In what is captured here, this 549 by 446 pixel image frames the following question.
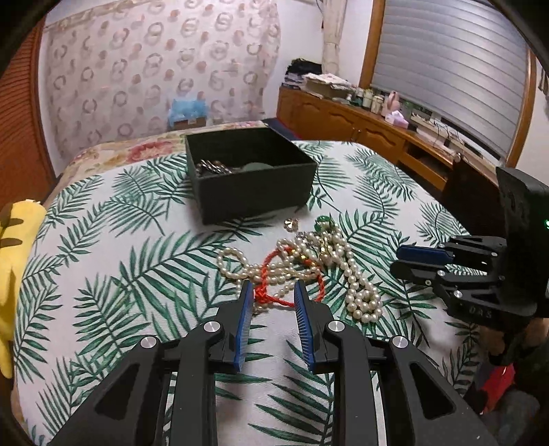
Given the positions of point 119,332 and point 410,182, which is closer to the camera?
point 119,332

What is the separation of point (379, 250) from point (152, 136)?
139.7cm

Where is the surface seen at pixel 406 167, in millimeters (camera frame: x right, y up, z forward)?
(838, 363, 1129)

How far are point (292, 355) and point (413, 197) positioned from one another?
0.343 m

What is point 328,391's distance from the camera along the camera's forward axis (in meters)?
0.107

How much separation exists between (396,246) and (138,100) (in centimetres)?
213.0

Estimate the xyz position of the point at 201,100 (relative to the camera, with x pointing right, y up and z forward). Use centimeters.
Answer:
(-70.0, 119.7, 171.8)

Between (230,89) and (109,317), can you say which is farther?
(230,89)

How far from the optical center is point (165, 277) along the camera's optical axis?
160 mm

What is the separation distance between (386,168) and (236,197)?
35.0 cm

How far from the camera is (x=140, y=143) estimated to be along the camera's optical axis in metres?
1.026

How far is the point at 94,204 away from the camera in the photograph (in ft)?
0.699

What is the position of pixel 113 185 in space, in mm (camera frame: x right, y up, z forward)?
(-241, 60, 246)

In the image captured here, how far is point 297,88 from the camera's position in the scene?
181.9cm

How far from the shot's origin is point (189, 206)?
229mm

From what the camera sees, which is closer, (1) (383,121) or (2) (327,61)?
(1) (383,121)

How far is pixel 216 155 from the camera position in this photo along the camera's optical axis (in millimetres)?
286

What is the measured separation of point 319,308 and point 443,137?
1.676m

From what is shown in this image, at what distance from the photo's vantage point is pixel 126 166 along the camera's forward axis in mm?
287

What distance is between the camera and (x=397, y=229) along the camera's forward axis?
249mm

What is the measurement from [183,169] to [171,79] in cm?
187.4

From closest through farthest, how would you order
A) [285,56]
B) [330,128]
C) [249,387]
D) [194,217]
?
[249,387], [194,217], [330,128], [285,56]

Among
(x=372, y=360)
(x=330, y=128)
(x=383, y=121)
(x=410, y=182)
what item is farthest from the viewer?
(x=330, y=128)
